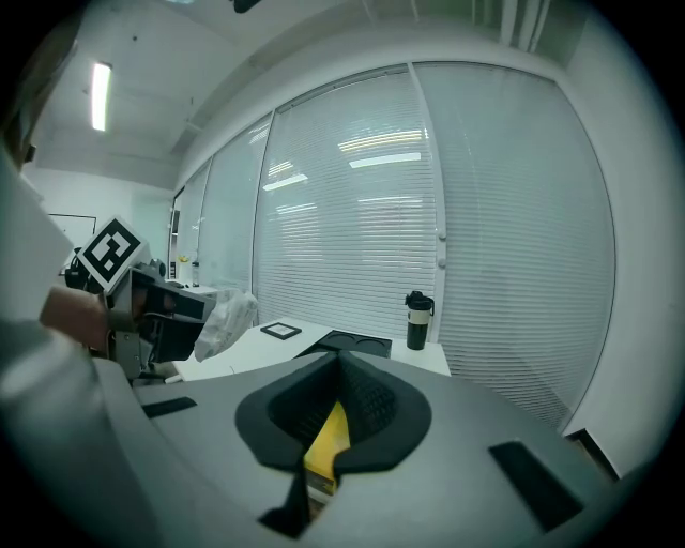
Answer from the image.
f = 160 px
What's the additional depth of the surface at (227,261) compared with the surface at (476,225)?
roughly 63.2 cm

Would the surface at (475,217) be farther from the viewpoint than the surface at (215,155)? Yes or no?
no

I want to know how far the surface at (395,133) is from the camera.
roughly 60.7 cm

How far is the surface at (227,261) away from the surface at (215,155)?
roughly 143.3 cm

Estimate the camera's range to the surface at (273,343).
roughly 54.1 cm

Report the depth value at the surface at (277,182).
roughly 89.9 cm

